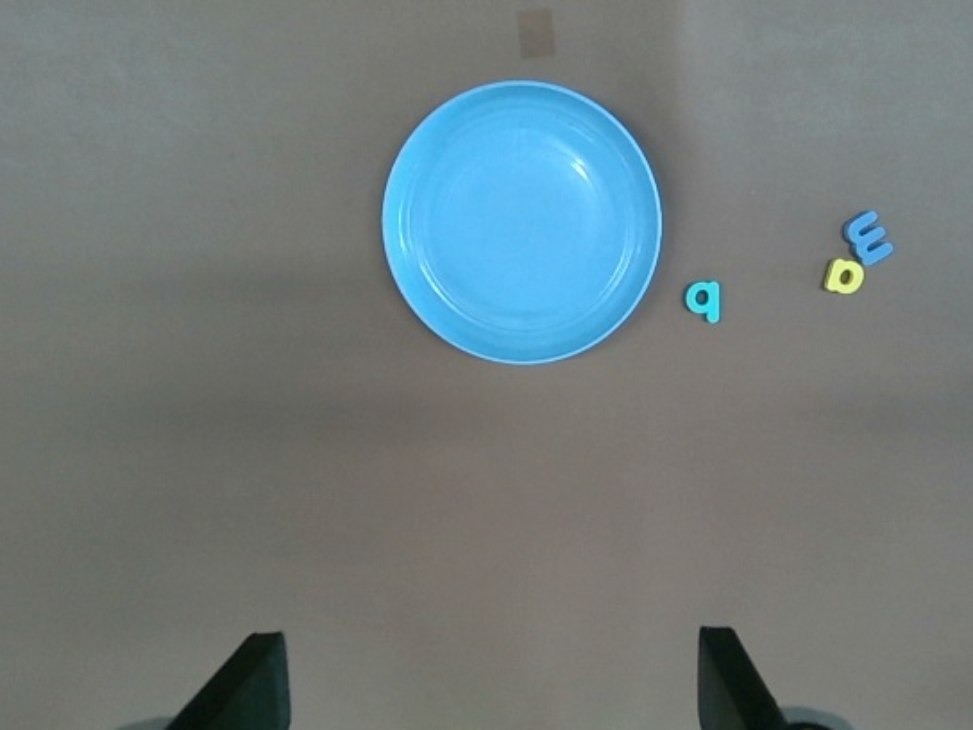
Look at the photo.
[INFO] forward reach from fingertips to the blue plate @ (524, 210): 357 millimetres
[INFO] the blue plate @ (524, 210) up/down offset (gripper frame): 155 millimetres up
